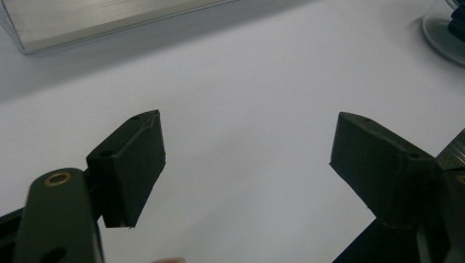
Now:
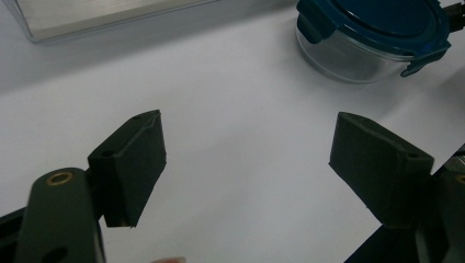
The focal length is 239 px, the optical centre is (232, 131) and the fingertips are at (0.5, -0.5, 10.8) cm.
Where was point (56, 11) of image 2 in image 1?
[47, 23]
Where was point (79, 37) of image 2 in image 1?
[71, 48]
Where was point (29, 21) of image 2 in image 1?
[20, 34]
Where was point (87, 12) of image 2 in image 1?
[78, 23]
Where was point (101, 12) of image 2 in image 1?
[92, 23]
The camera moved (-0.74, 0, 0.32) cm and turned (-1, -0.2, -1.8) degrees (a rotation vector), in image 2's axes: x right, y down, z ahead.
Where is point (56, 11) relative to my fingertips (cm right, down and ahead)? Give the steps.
In image 1: (47, 23)
Lens distortion: small
Corrected for the turn = (47, 23) rotated by (1, 0.2, 1.8) degrees = (50, 12)
Parallax in x = 50 − 56 = -6 px, too small to triangulate
Depth by eye ≈ 22.5 cm
Right of the camera ≈ -16.8 cm
Down from the camera ≈ -11.5 cm
From the fingertips = (right, down, depth) − fingertips = (-16.8, -11.5, 22.5) − (0.5, -0.5, 10.8) = (-17.3, -11.0, 11.7) cm
Between the fingers? no
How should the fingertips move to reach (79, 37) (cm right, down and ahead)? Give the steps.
In image 1: (71, 48)
Lens distortion: small
Corrected for the turn = (71, 48) rotated by (1, 0.2, 1.8) degrees = (74, 38)
Parallax in x = 74 − 79 = -5 px, too small to triangulate
Depth by eye ≈ 23.1 cm
Right of the camera ≈ -15.0 cm
Down from the camera ≈ -9.2 cm
From the fingertips = (right, down, depth) − fingertips = (-15.0, -9.2, 23.1) − (0.5, -0.5, 10.8) = (-15.5, -8.7, 12.3) cm
Between the fingers? no
